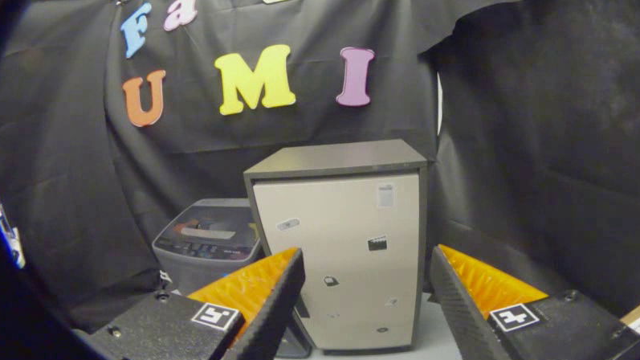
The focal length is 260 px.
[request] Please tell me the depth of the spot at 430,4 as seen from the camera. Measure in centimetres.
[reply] The spot at 430,4 sits about 49.8 cm away.
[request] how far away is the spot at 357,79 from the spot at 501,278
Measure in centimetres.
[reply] Roughly 61.3 cm in a straight line.
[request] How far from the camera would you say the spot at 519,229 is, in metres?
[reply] 0.507 m, roughly.
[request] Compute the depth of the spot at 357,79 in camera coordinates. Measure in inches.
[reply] I'd say 23.6 in.
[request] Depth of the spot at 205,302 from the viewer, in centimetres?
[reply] Approximately 8.7 cm.
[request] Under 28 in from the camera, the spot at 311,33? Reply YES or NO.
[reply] YES
